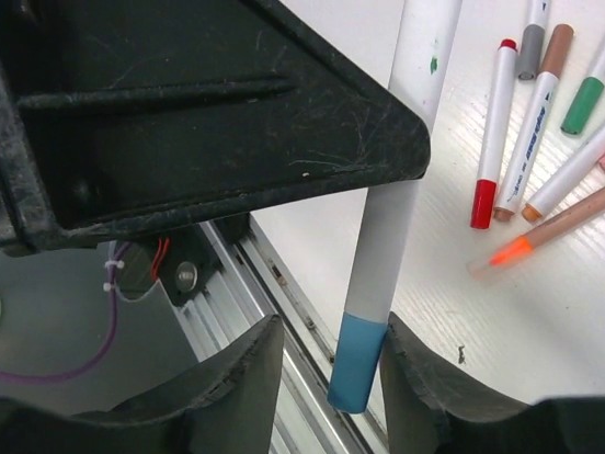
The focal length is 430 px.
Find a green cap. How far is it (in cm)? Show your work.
Position in the image: (590, 92)
Edges: (569, 133), (596, 79)
Apparent span = √((596 - 569)² + (133 - 79)²) = 60 px
True span ≈ 3.3 cm
Depth = focal length × true span / apparent span = 430 × 3.3 / 60 = 23.6 cm
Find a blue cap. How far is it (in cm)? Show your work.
Position in the image: (361, 339)
Edges: (334, 359), (374, 370)
Apparent span = √((374 - 334)² + (370 - 359)²) = 41 px
True span ≈ 1.2 cm
Depth = focal length × true span / apparent span = 430 × 1.2 / 41 = 12.6 cm
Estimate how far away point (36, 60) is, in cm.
7.6
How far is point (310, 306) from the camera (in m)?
0.347
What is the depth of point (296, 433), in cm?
34.2
